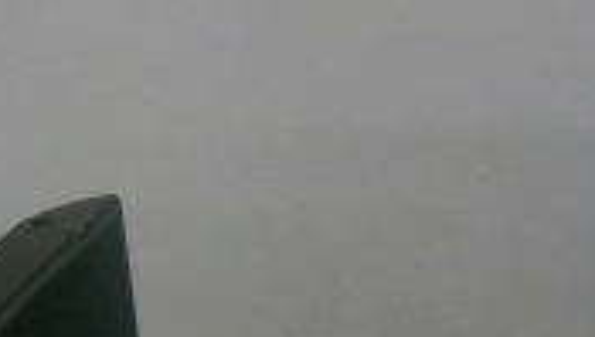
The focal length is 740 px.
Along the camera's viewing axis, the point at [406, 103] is 6.9 inches out.
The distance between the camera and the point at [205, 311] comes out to 5.9 inches.
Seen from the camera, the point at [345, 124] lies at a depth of 6.9 inches.
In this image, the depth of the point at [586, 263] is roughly 5.5 inches.
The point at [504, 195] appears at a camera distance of 6.1 inches.
